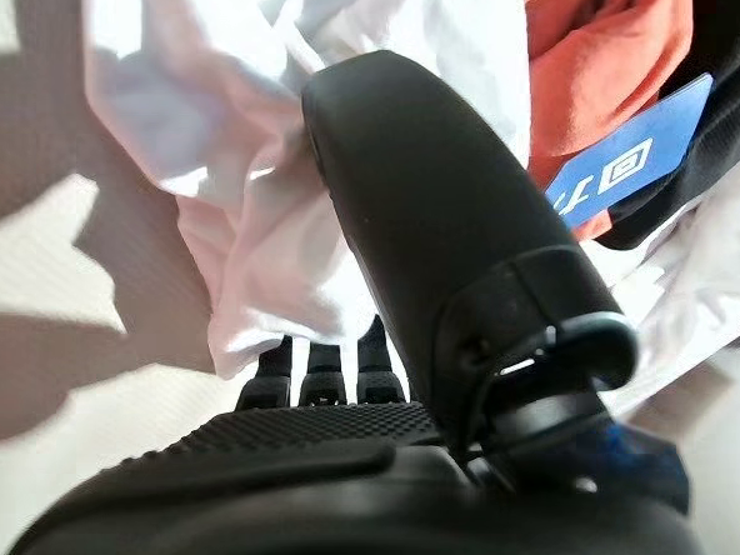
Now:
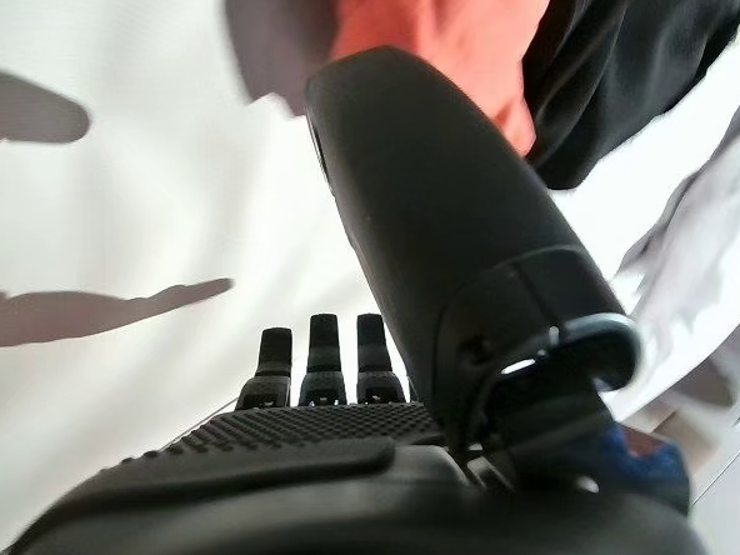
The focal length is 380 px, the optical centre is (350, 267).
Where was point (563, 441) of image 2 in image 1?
on the gripper
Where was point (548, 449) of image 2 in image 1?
on the gripper
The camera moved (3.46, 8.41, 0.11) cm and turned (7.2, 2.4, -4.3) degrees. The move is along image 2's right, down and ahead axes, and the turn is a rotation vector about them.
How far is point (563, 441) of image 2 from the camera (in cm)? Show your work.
In image 1: it moves with the camera, so can't triangulate
Depth by eye ≈ 5.1 cm
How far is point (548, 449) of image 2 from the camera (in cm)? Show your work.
In image 1: it moves with the camera, so can't triangulate
Depth by eye ≈ 5.1 cm
